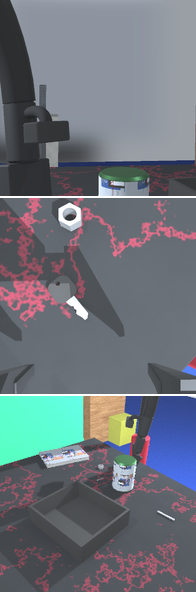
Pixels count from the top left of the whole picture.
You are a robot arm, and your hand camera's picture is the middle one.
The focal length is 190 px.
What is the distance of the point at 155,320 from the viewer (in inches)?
6.53

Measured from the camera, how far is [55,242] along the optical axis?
176mm

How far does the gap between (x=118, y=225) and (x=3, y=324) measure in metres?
0.135

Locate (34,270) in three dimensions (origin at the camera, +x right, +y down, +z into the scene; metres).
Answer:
(-0.056, -0.022, 0.173)

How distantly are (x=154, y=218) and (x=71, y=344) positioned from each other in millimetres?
139

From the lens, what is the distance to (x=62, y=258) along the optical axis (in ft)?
0.571

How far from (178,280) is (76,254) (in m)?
0.096

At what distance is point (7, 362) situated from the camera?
0.162 meters

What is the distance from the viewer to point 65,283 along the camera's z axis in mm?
167

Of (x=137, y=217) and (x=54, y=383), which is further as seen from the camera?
(x=137, y=217)

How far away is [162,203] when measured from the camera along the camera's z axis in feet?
0.595

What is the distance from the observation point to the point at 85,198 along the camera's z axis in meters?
0.182

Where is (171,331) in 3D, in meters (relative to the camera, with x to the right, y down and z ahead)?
(0.064, 0.031, 0.164)

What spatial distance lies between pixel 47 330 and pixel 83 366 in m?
0.043

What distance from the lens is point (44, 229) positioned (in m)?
0.178
